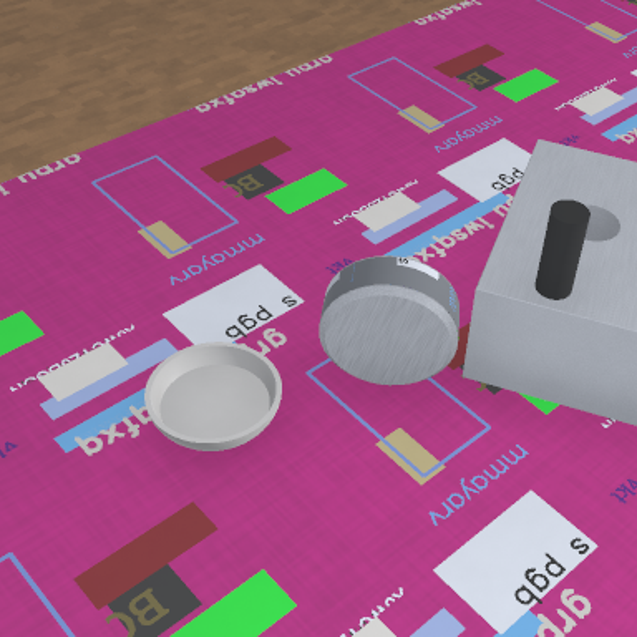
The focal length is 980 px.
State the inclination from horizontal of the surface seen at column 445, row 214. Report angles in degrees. 0
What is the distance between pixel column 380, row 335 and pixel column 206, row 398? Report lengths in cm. 12
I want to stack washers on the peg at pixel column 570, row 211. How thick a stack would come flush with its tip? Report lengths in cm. 6
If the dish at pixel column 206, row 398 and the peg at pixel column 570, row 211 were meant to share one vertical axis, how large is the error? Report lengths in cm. 20
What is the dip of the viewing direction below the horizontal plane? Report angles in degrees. 44
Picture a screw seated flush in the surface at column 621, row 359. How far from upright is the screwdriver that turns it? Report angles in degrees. 90
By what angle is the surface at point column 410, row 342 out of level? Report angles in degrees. 90
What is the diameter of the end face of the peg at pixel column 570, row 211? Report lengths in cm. 2
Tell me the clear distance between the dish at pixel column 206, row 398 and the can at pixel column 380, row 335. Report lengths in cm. 3
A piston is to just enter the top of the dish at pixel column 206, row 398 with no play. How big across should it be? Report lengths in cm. 7
